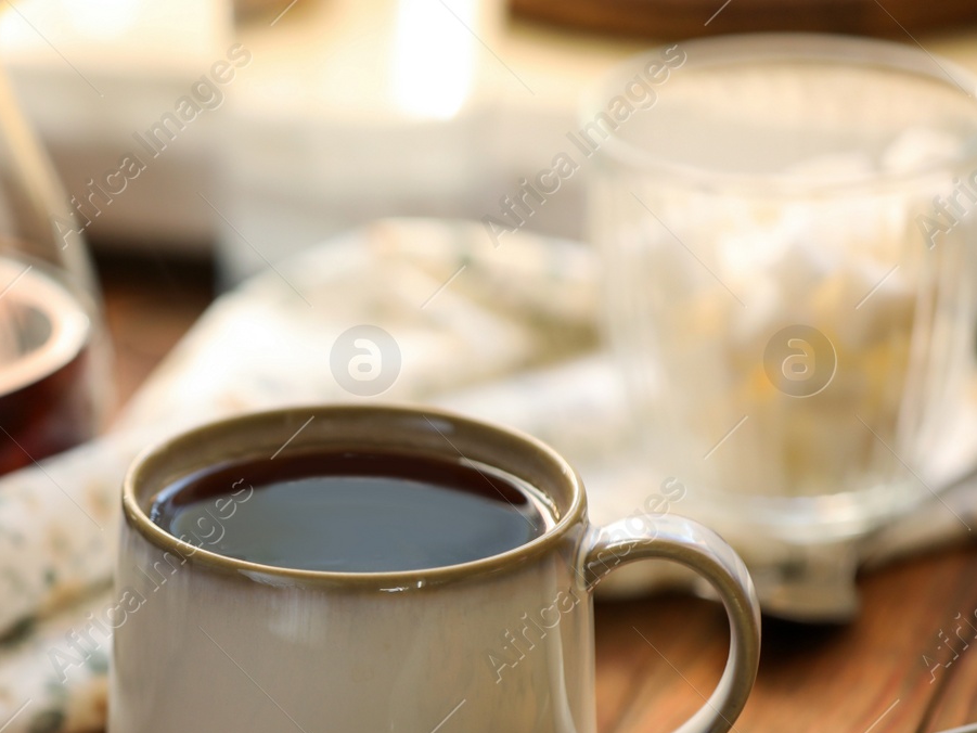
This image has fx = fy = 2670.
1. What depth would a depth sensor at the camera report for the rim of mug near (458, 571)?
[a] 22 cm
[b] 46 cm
[b] 46 cm
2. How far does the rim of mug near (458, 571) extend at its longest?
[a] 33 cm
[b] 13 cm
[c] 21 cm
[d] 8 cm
[d] 8 cm
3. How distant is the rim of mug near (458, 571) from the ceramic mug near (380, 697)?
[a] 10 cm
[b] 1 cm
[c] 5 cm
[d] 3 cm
[d] 3 cm
